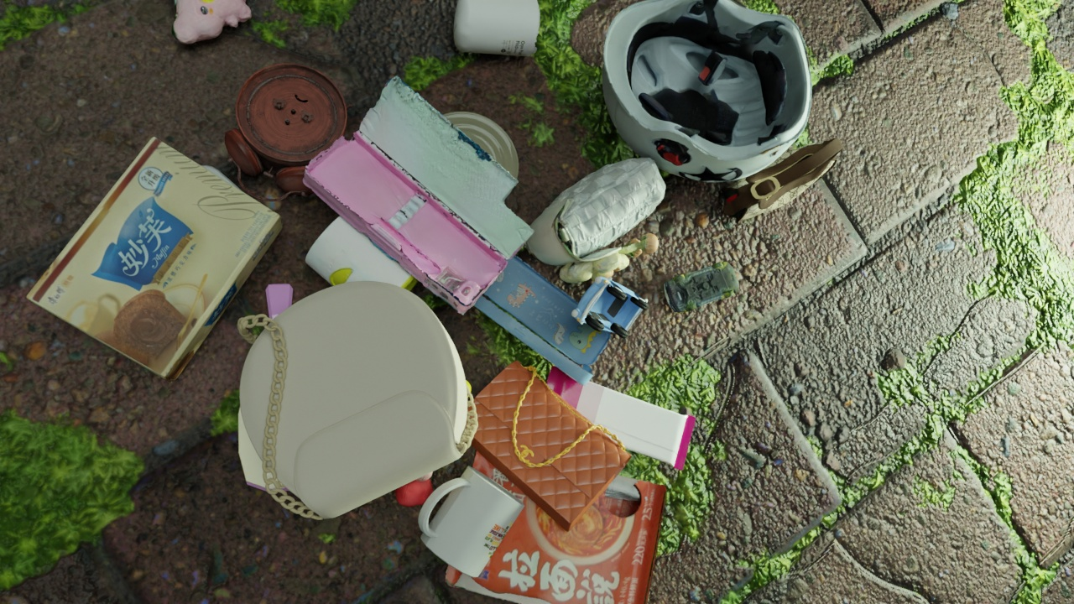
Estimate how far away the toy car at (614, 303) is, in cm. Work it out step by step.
Edge pixels: (584, 292), (632, 325)
Physical size ≈ 6.8 cm
Apparent size = sqrt((632 - 584)^2 + (325 - 292)^2) = 58 px
Focal length ≈ 770 px
Distance = focal length * physical size / apparent size = 770 * 6.8 / 58 = 90.3 cm
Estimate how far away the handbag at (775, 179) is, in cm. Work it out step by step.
Edge pixels: (724, 213), (842, 149)
Physical size ≈ 17.4 cm
Apparent size = sqrt((842 - 724)^2 + (213 - 149)^2) = 134 px
Distance = focal length * physical size / apparent size = 770 * 17.4 / 134 = 100.0 cm
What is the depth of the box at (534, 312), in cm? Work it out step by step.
Edge pixels: (495, 281), (597, 359)
Physical size ≈ 15.4 cm
Apparent size = sqrt((597 - 495)^2 + (359 - 281)^2) = 128 px
Distance = focal length * physical size / apparent size = 770 * 15.4 / 128 = 92.6 cm
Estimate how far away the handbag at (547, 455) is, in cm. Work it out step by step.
Edge pixels: (480, 391), (601, 494)
Physical size ≈ 17.8 cm
Apparent size = sqrt((601 - 480)^2 + (494 - 391)^2) = 159 px
Distance = focal length * physical size / apparent size = 770 * 17.8 / 159 = 86.2 cm
